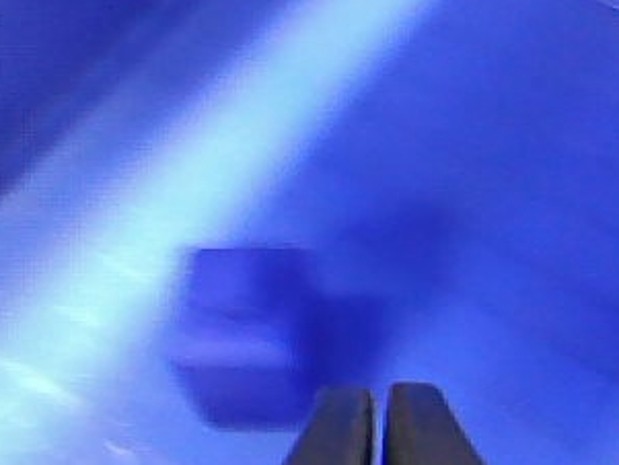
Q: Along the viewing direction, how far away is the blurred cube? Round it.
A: Approximately 14 in.
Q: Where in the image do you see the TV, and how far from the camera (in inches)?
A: Not visible.
